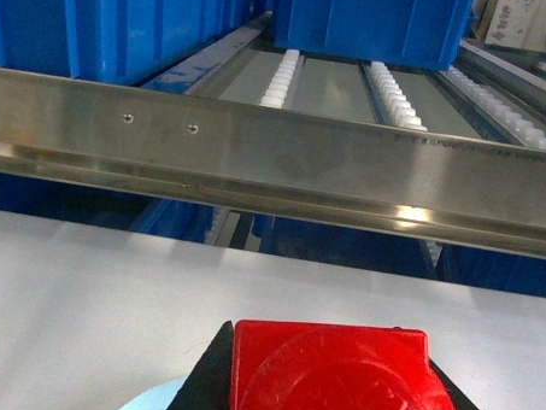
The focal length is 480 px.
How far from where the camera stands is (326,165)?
1.370 feet

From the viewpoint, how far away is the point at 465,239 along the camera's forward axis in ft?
1.43

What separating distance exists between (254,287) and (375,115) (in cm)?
32.5

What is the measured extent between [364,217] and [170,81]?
216mm

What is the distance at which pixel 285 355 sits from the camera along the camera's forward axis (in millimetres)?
69

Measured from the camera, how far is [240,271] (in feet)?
1.64

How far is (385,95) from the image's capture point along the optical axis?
2.226ft

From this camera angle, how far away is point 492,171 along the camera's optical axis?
0.41 metres

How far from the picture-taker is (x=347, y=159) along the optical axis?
41.3cm

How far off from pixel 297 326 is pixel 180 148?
363 mm

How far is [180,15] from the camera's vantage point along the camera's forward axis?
573 mm

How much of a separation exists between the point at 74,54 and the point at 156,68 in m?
0.13

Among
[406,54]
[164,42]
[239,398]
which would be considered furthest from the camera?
[406,54]

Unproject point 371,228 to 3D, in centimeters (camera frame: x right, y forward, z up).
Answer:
(8.7, 42.6, -2.1)

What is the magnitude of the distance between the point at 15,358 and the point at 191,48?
0.43m

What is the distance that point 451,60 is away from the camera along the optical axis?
88.0cm

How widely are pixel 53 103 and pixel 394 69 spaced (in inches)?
26.34

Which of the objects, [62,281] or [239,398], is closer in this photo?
[239,398]

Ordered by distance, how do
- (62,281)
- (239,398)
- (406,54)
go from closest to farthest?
(239,398), (62,281), (406,54)

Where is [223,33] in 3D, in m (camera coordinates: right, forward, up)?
(-0.081, 0.798, 0.280)

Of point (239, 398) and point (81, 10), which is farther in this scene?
point (81, 10)

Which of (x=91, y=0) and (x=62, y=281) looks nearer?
(x=91, y=0)

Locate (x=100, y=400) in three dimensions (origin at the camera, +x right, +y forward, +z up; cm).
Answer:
(-13.4, 36.4, -15.3)
